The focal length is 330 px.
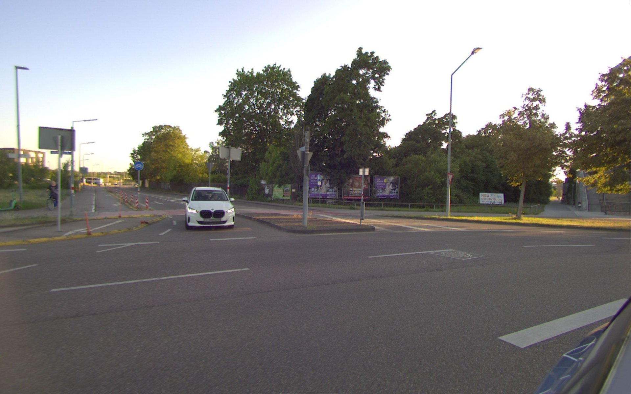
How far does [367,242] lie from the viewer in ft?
32.3

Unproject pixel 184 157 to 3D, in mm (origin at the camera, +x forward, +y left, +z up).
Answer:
(58610, 22710, 6126)

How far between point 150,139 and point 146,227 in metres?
72.0

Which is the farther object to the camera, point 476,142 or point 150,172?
point 150,172

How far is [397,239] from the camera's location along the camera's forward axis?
1068 centimetres

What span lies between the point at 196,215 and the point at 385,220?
10.9 meters

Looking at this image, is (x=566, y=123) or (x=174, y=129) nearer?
(x=566, y=123)

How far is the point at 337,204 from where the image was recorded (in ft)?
98.0

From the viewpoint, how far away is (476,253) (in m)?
8.31

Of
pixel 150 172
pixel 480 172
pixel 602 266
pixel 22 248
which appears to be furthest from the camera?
pixel 150 172

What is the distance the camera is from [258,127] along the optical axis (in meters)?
56.4

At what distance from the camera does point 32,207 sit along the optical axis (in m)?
19.2

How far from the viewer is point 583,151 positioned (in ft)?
68.9

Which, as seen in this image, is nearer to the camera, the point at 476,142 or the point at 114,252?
the point at 114,252

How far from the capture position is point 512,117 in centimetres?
2228

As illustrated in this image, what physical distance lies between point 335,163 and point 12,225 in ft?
85.9

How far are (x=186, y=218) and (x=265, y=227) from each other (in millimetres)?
2999

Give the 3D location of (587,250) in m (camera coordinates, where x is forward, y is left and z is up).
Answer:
(9.27, -7.84, -1.57)

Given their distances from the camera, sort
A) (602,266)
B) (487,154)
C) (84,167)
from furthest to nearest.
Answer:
(84,167), (487,154), (602,266)

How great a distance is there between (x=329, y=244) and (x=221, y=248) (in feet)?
9.91

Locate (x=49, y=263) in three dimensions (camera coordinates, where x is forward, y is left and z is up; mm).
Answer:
(6457, 5191, -1330)

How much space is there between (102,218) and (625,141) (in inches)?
1235

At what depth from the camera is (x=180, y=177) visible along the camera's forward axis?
194 feet
